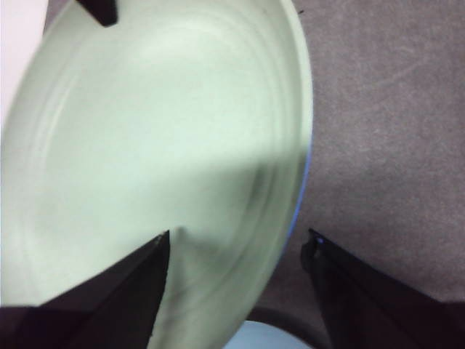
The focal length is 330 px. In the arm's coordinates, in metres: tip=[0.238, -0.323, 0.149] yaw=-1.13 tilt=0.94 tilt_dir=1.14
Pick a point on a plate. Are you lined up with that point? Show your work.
Plate: pixel (160, 144)
Going straight down, the gripper lands at: (238, 241)
Error right in the image ≈ -0.042 m
Error up in the image ≈ 0.051 m
Image right, in the arm's axes = (cos(yaw), sin(yaw)) = (cos(-1.13), sin(-1.13)) = (0.427, -0.904)
Image up, in the arm's axes = (-sin(yaw), cos(yaw)) = (0.904, 0.427)
Move = error right * image right + error up * image up = -0.042 * (0.427, -0.904) + 0.051 * (0.904, 0.427) = (0.028, 0.060) m
New position = tip + move = (0.238, -0.323) + (0.028, 0.060) = (0.266, -0.263) m
Length of the move = sqrt(0.028^2 + 0.060^2) = 0.066 m
Lined up (within 0.02 m)? 0.066 >= 0.02, so no
